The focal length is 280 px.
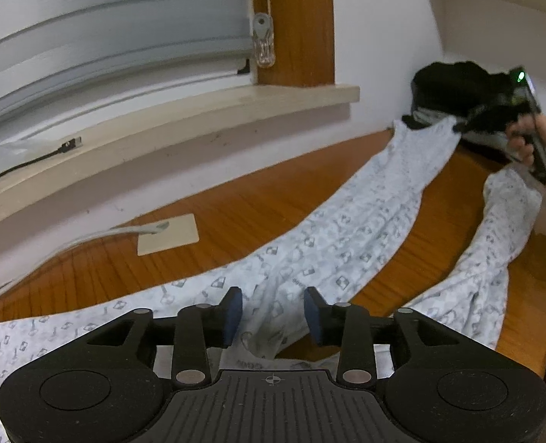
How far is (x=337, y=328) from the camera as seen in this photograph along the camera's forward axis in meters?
0.097

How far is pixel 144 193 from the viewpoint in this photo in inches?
12.50

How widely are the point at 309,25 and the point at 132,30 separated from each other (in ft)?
0.805

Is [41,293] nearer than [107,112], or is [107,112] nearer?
[41,293]

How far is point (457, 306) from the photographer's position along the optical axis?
16.3 centimetres

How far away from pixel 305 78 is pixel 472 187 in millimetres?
303

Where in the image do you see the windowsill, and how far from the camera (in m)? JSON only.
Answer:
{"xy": [199, 118], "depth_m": 0.282}

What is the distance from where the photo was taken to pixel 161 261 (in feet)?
0.847

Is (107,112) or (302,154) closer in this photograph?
(107,112)

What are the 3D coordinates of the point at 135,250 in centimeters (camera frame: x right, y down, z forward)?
(-14.3, 3.0, 27.2)

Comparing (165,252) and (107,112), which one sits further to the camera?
(107,112)

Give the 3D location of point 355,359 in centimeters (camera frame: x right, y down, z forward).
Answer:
(2.2, 3.7, 6.8)

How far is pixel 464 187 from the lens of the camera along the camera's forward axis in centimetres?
35.8

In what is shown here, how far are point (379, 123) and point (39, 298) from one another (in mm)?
660

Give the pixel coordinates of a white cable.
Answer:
[89, 237]

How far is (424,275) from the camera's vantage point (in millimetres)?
223

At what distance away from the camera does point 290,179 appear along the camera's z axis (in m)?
0.386

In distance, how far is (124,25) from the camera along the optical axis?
0.262m

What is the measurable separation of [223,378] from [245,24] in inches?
18.20
